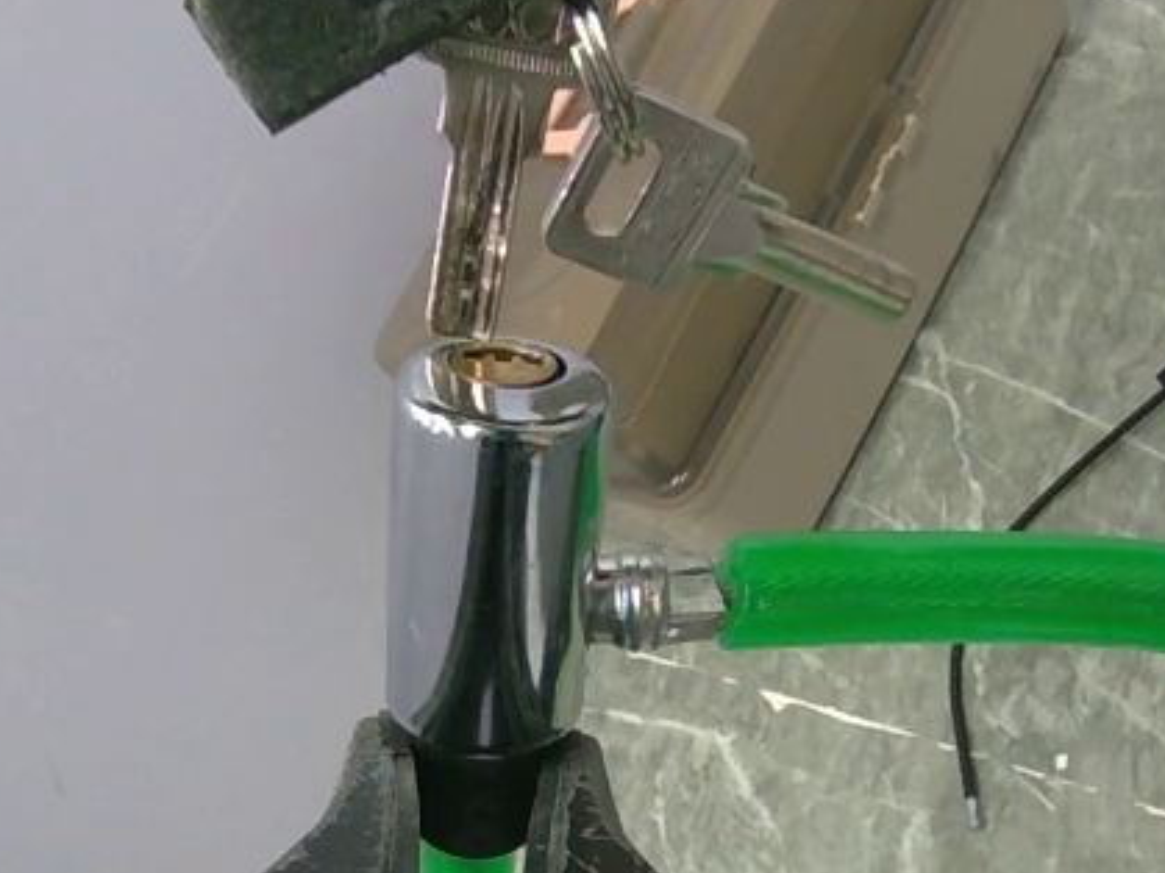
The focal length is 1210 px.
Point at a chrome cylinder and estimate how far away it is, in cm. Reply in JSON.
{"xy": [501, 398], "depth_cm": 11.4}
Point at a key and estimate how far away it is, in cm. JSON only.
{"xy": [707, 218], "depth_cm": 12.4}
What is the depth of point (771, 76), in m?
0.608
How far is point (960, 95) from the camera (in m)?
0.673
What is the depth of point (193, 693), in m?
0.760
